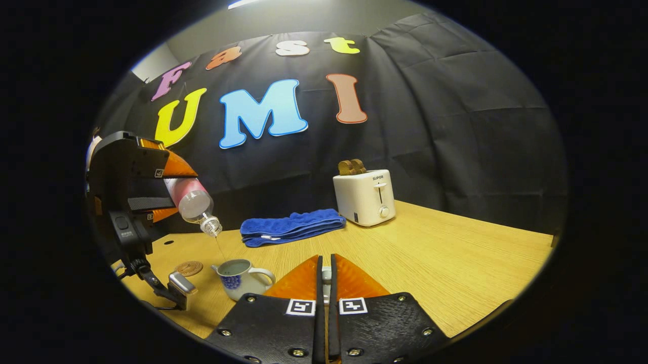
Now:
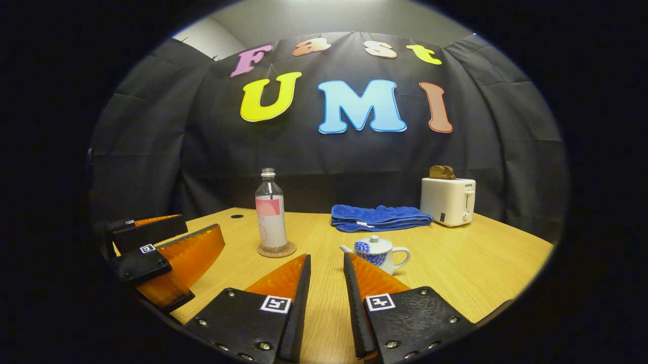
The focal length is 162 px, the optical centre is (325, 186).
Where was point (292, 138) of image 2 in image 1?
[198, 158]
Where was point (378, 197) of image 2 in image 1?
[290, 204]
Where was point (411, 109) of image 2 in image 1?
[316, 105]
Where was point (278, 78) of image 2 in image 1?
[186, 97]
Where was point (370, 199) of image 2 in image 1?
[282, 208]
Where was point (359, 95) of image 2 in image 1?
[258, 101]
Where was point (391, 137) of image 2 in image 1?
[292, 139]
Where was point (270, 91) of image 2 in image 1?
[178, 112]
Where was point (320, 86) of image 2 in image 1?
[221, 99]
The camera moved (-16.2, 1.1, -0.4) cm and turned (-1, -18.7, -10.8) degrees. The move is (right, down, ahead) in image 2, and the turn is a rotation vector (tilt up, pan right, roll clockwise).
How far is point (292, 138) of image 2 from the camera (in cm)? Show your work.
In image 1: (198, 158)
Lens distortion: too large to triangulate
Depth by eye ≈ 65.4 cm
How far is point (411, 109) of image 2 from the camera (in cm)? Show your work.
In image 1: (316, 105)
Lens distortion: too large to triangulate
Depth by eye ≈ 58.0 cm
